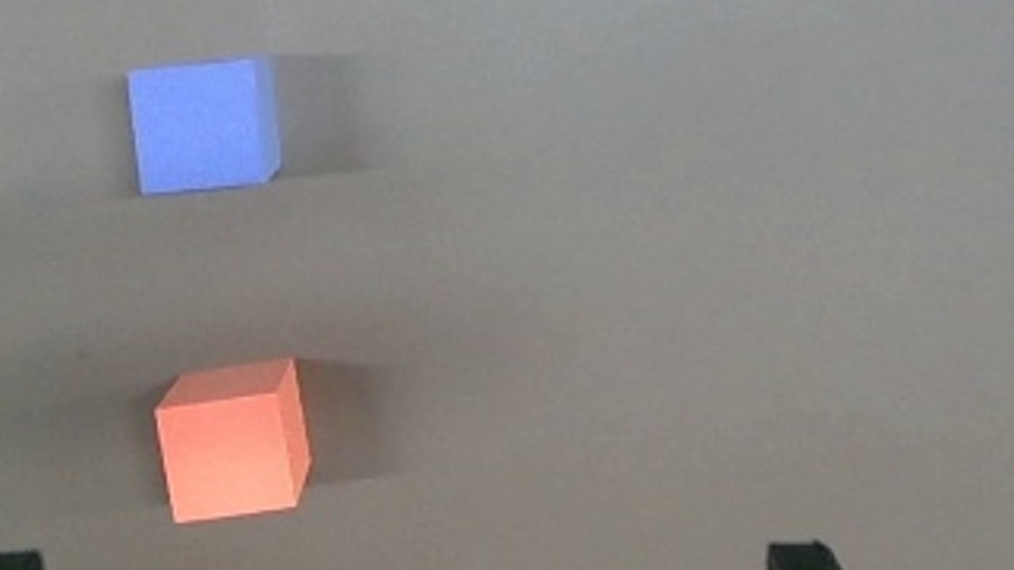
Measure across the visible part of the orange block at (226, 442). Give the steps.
Real size ≈ 7.1 cm
Edges: (160, 452), (303, 431)
Size in the image = √((303 − 160)² + (452 − 431)²) = 145 px
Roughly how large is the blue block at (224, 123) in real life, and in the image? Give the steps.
Real size ≈ 6.5 cm
Edges: (136, 133), (274, 119)
Size in the image = √((274 − 136)² + (133 − 119)²) = 139 px
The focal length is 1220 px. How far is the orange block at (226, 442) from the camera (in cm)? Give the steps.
Depth = focal length × real size ÷ size in the image = 1220 × 7.1 ÷ 145 = 59.7 cm
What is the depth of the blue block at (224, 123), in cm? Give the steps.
Depth = focal length × real size ÷ size in the image = 1220 × 6.5 ÷ 139 = 57.1 cm
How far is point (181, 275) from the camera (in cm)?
65.3
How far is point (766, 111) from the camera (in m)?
0.646
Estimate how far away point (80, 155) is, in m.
0.644
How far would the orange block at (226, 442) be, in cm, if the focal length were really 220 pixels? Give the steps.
Depth = focal length × real size ÷ size in the image = 220 × 7.1 ÷ 145 = 10.8 cm
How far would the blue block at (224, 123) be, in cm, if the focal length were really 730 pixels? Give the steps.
Depth = focal length × real size ÷ size in the image = 730 × 6.5 ÷ 139 = 34.1 cm
